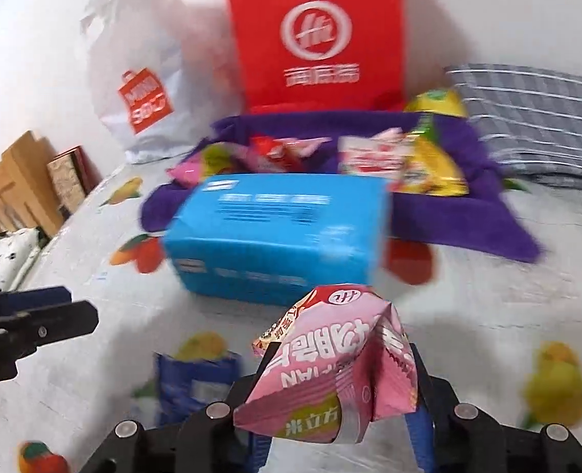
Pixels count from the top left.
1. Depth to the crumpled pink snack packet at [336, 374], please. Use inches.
about 3 inches
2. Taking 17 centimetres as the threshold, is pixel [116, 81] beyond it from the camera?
yes
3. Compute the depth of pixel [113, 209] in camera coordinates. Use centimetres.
about 40 centimetres
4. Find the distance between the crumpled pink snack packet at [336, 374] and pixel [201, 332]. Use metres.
about 0.17 metres
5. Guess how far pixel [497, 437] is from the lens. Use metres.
about 0.05 metres
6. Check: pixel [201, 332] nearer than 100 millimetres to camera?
no
